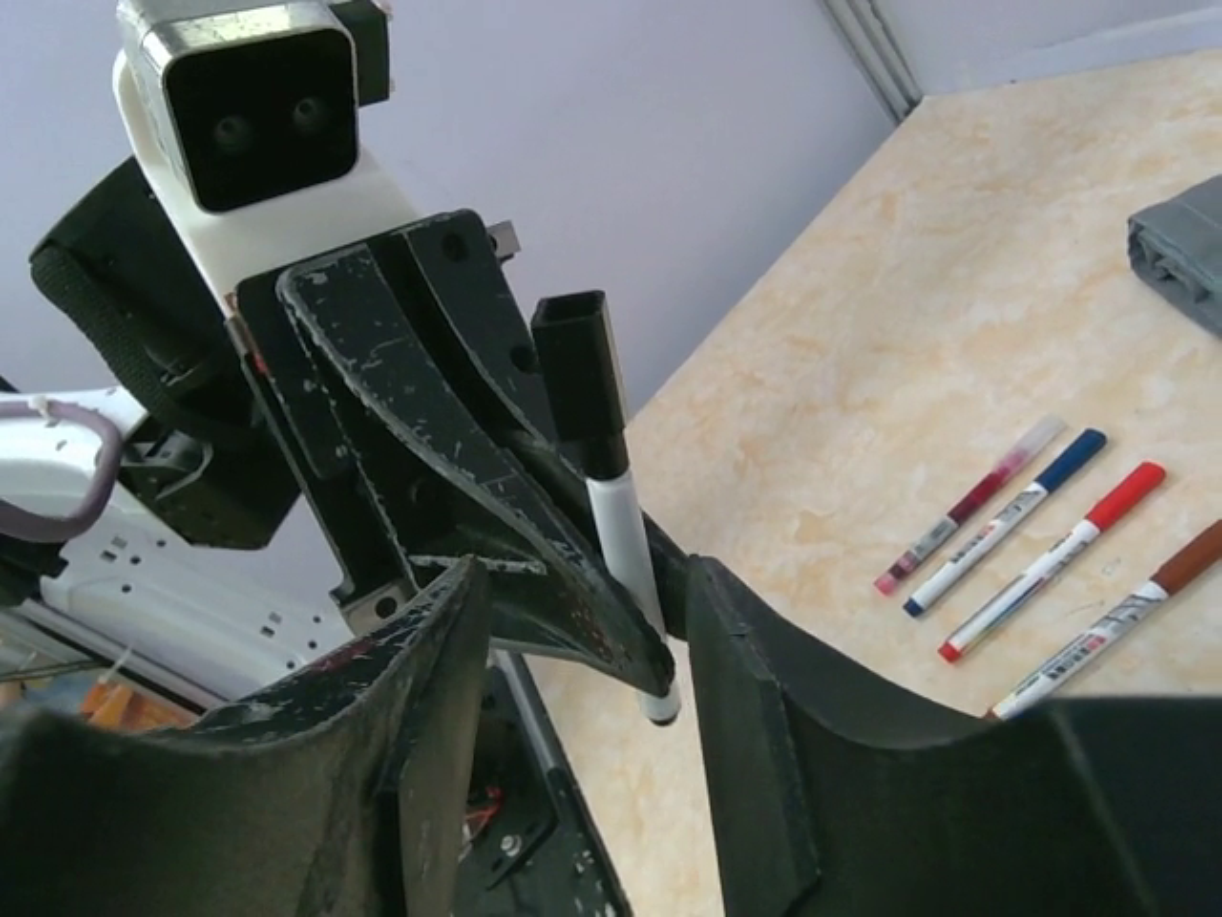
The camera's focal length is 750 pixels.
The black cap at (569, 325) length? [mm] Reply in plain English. The object referred to as the black cap at (569, 325) is roughly 33 mm long.
